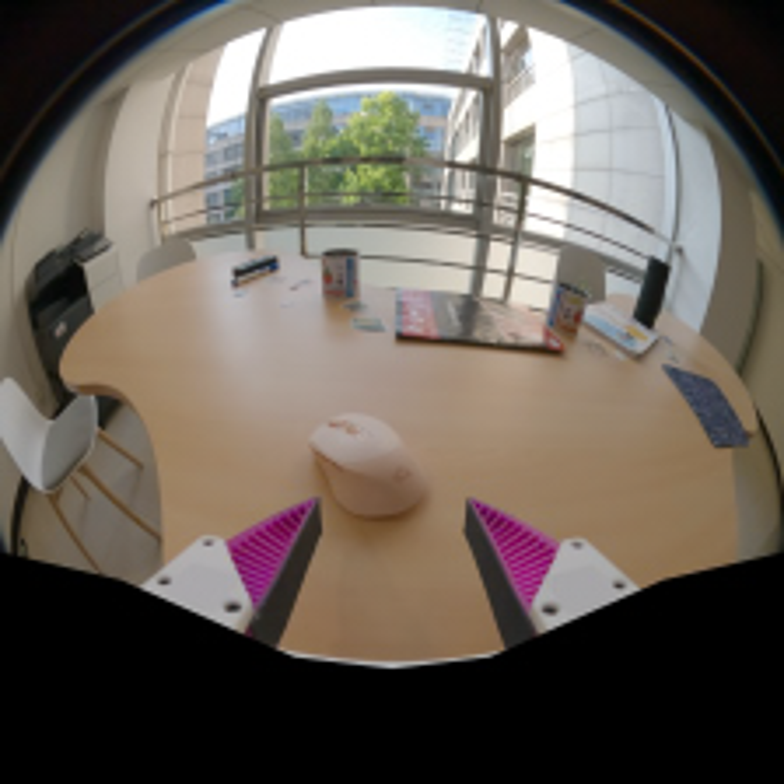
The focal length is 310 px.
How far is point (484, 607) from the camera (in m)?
0.165
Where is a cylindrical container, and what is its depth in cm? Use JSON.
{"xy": [341, 271], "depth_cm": 52.3}
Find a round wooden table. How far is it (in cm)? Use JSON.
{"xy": [211, 386], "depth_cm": 33.6}
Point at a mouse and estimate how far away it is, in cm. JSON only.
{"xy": [365, 463], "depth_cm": 22.1}
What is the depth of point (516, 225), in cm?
150.8
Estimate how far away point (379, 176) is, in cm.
147.7
